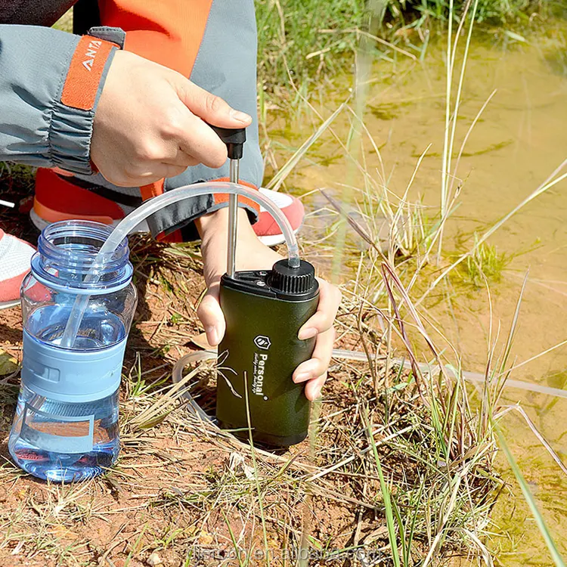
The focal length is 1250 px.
**Question:** Width across the bottle with clear water at (81, 368), please. [millimetres] Leave out the unit.
**Answer:** 75

**Question:** Which has the lower depth value, the red sneaker at (111, 213) or the jacket cuff at (79, 105)?
**Answer:** jacket cuff

**Question:** Length of the jacket cuff at (79, 105) (millimetres)? Leave out the unit.
**Answer:** 106

**Question:** The bottle with clear water at (81, 368) — real length (millimetres)? Leave out the unit.
**Answer:** 199

